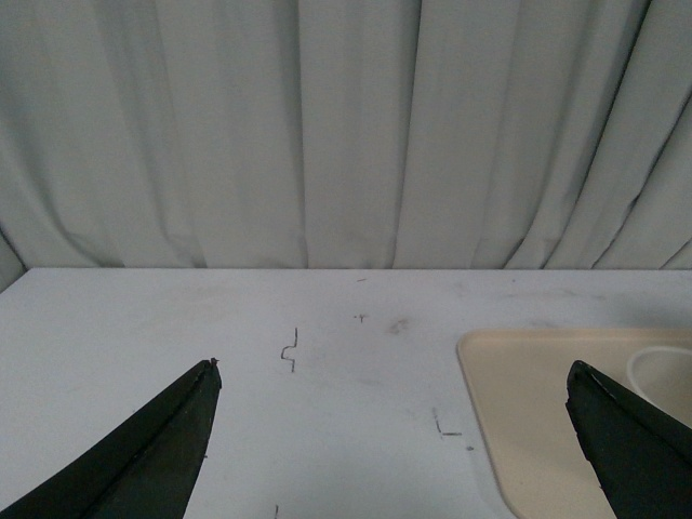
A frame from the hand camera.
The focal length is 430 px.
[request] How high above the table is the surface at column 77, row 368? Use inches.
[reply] roughly 0.0 inches
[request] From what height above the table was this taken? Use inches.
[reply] roughly 12.7 inches
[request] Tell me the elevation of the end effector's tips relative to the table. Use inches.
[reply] roughly 10.0 inches
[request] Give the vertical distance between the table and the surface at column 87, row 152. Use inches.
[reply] roughly 7.2 inches
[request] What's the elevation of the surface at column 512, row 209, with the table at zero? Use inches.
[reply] roughly 3.9 inches
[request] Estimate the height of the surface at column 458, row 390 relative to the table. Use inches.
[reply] roughly 0.0 inches
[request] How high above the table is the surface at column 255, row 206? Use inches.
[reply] roughly 4.2 inches
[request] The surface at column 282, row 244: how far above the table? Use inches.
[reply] roughly 1.9 inches
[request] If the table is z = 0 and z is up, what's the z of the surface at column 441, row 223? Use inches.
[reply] roughly 3.3 inches
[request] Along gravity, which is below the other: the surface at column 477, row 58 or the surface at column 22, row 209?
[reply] the surface at column 22, row 209
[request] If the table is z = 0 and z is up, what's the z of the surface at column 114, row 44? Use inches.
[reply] roughly 11.5 inches
